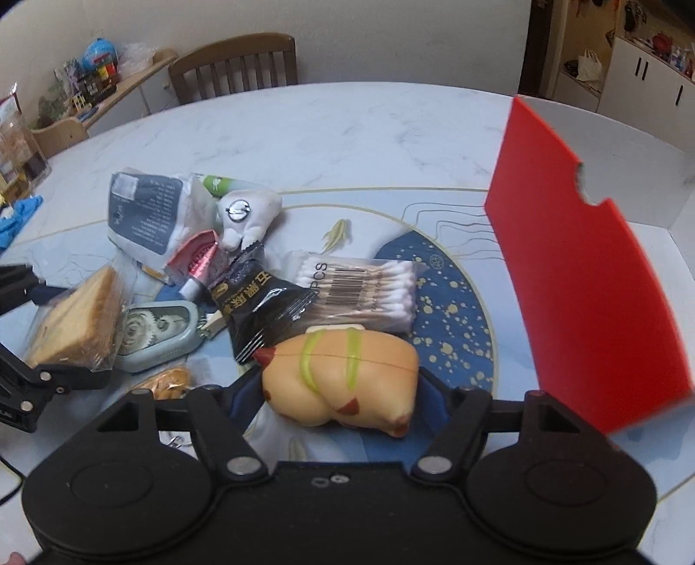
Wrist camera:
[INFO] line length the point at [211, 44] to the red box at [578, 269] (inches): 46.9
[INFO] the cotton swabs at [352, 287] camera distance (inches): 7.5
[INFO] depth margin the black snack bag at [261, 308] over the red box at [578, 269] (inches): 1.7
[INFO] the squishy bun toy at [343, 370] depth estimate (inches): 4.6
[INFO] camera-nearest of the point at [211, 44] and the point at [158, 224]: point at [158, 224]
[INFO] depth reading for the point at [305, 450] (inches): 6.3
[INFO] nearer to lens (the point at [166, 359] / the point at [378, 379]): point at [378, 379]
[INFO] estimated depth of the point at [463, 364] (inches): 7.2
